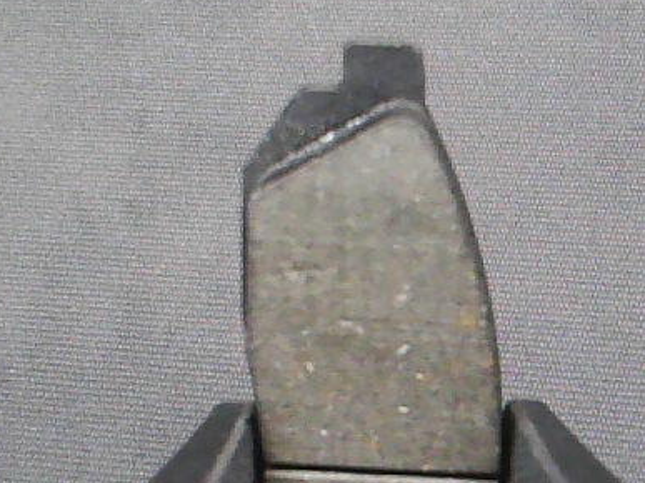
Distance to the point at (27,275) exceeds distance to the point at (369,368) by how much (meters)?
0.218
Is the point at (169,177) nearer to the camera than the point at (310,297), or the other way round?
point at (310,297)
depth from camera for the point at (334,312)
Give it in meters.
0.108
